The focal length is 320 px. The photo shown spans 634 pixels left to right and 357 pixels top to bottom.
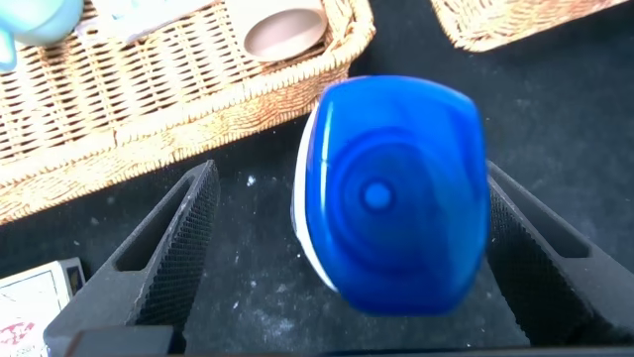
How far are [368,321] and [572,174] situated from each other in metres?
0.181

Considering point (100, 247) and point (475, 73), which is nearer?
point (100, 247)

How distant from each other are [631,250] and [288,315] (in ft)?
0.794

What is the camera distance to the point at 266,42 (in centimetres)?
19.2

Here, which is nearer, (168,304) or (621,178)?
(168,304)

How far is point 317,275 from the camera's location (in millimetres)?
207

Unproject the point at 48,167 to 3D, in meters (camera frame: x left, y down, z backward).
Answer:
(0.119, -0.005, -0.143)

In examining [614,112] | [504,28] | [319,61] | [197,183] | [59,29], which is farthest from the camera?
[614,112]

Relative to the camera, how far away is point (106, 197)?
8.06 inches

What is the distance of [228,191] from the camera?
0.211 metres

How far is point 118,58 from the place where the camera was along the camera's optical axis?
212mm

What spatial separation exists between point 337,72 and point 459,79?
11.2cm

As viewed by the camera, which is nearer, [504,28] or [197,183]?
[197,183]

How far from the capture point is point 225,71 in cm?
21.5

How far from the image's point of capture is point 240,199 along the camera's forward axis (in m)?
0.211

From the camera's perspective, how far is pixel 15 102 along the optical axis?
0.665ft

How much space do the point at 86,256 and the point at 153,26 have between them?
0.153m

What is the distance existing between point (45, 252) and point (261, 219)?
0.444 feet

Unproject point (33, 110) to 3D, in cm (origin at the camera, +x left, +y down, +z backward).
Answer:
(17.8, -4.3, -20.3)

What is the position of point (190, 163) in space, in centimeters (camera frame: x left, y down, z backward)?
(7.9, -0.9, -21.1)

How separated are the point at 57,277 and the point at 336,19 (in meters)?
0.217

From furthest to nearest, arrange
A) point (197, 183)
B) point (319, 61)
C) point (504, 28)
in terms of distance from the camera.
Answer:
1. point (504, 28)
2. point (319, 61)
3. point (197, 183)

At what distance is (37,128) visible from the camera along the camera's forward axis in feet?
0.662
